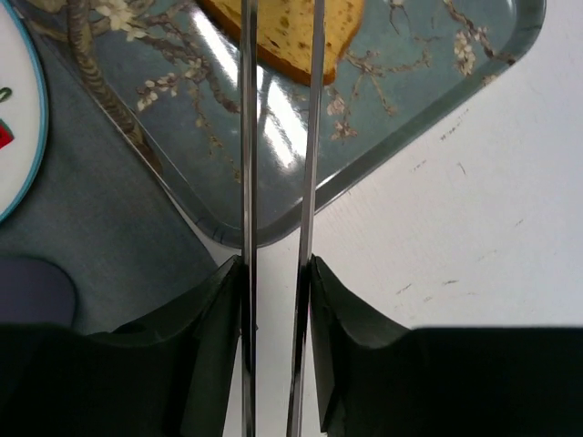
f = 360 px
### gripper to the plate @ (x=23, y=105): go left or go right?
Left

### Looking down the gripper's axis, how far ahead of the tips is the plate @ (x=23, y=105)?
Roughly 11.6 centimetres

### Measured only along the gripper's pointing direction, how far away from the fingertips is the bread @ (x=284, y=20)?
Roughly 15.7 centimetres

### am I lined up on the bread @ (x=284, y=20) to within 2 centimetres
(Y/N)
N

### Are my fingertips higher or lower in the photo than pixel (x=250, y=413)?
Higher

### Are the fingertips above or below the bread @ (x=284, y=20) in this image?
Below

